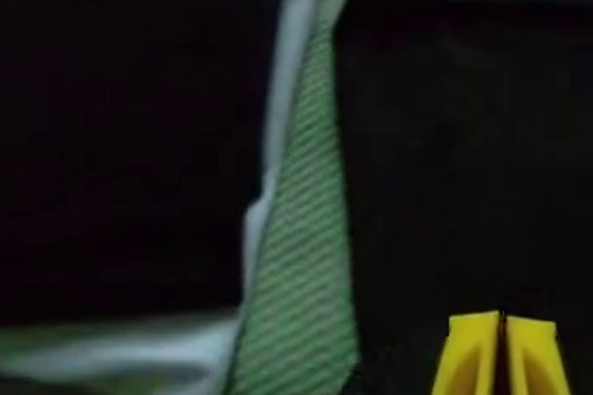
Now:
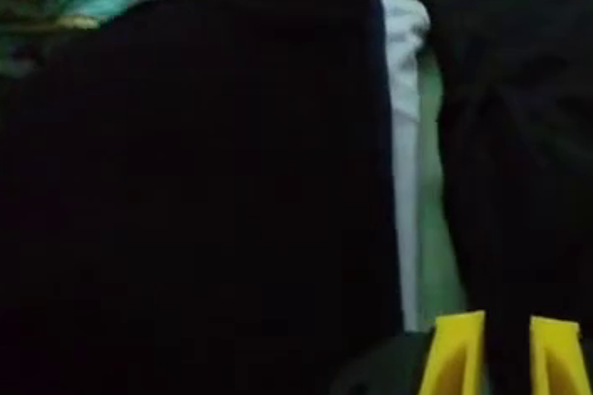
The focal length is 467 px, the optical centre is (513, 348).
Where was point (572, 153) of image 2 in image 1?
[480, 6]
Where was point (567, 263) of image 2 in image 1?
[450, 109]
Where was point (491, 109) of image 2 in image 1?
out of view
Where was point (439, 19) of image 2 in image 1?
out of view
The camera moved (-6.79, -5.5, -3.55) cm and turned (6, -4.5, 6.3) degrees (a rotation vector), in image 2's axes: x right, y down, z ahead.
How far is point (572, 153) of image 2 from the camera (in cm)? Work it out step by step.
Same point in image 1: (480, 6)
Lens distortion: too large to triangulate
Depth ≈ 33.0 cm
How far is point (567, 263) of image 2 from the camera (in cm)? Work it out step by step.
Same point in image 1: (450, 109)
Lens distortion: too large to triangulate
Depth ≈ 31.4 cm
